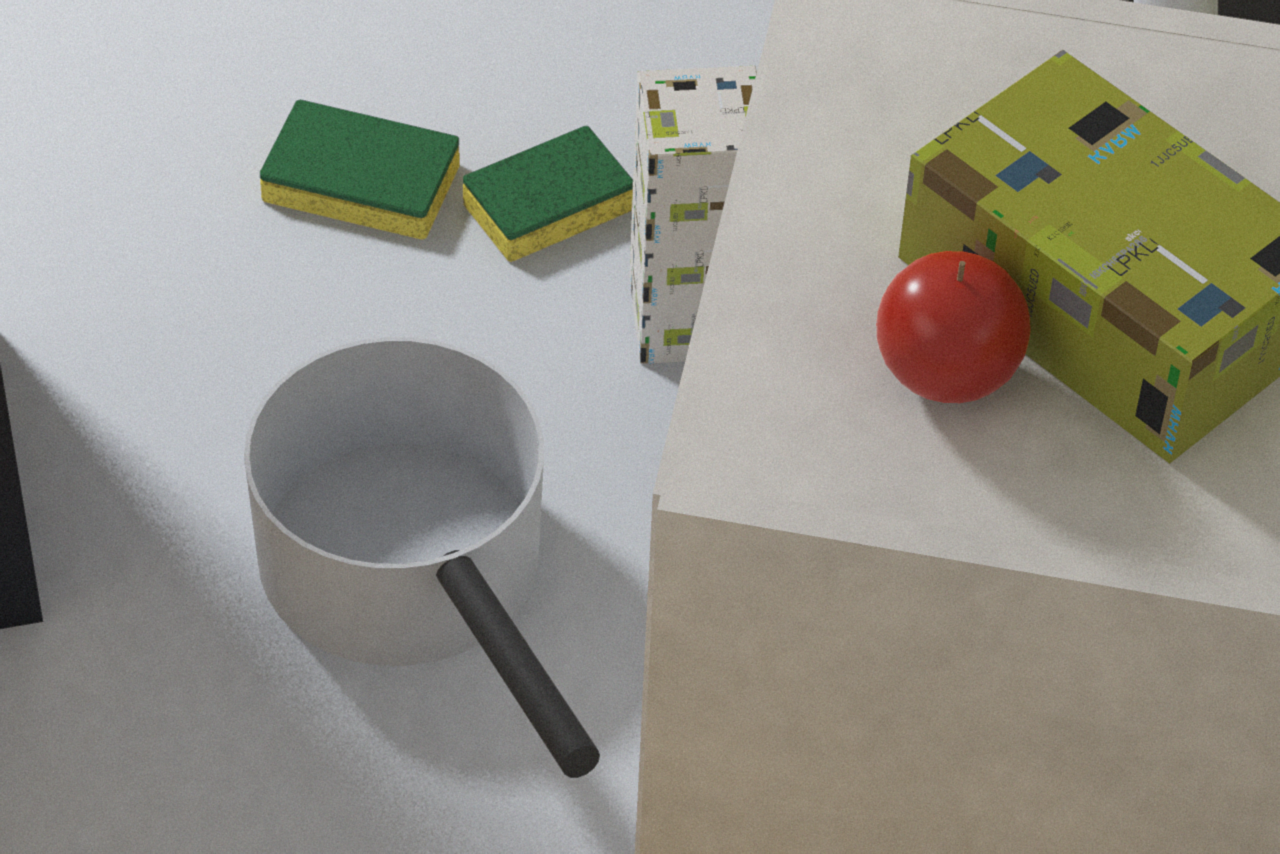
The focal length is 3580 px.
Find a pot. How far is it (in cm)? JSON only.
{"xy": [402, 495], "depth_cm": 212.4}
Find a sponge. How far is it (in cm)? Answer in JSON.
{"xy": [548, 193], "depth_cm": 225.4}
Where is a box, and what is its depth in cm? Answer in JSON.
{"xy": [680, 195], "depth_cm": 208.7}
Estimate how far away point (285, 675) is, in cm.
204.2
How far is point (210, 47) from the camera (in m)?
2.37
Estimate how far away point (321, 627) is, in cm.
203.7
